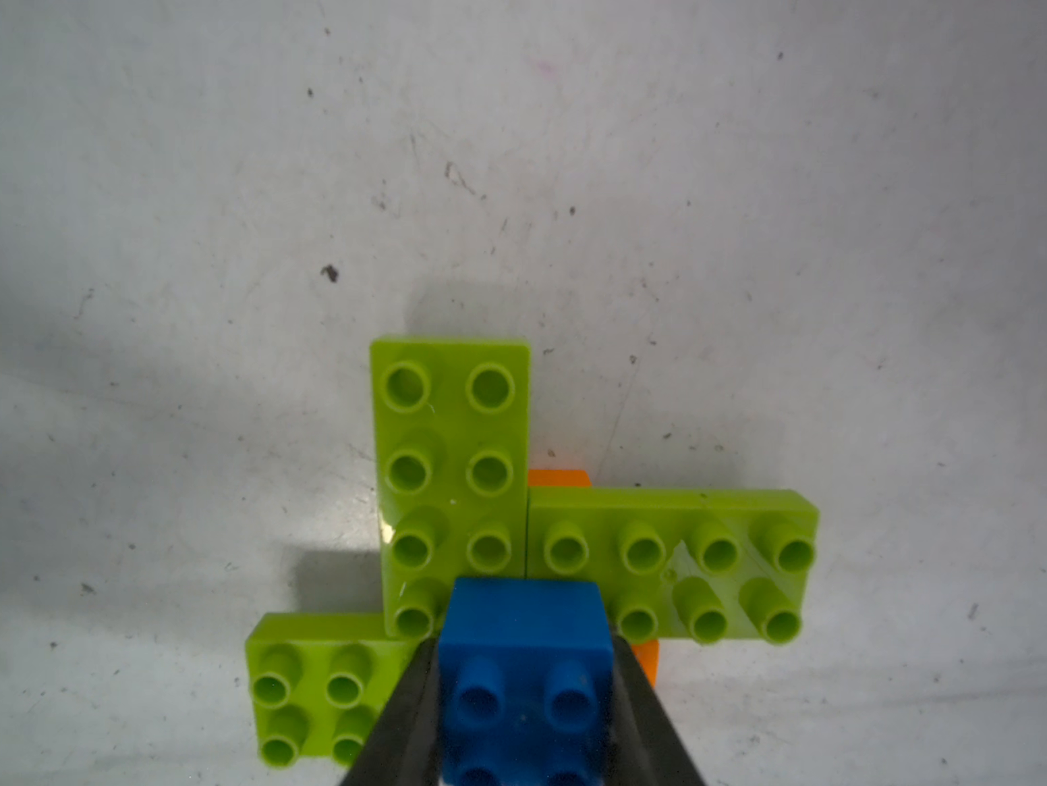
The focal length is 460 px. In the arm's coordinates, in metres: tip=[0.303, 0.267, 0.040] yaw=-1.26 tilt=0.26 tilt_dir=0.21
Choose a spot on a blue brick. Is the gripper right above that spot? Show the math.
Blue brick: at (524, 618)
Spot straight below the gripper: (531, 664)
Offset right in the picture ≈ -0.002 m
Offset up in the picture ≈ 0.015 m
Picture right, in the arm's axes = (cos(yaw), sin(yaw)) = (cos(-1.26), sin(-1.26)) = (0.306, -0.952)
Picture up, in the arm's axes = (-sin(yaw), cos(yaw)) = (0.952, 0.306)
Move = offset right × picture right + offset up × picture up = -0.002 × (0.306, -0.952) + 0.015 × (0.952, 0.306) = (0.014, 0.006) m
Goal = tip + move = (0.303, 0.267) + (0.014, 0.006) = (0.317, 0.273) m
Length of the move = √(0.014² + 0.006²) = 0.015 m
Lined up (within 0.02 m)? 0.015 < 0.02, so yes
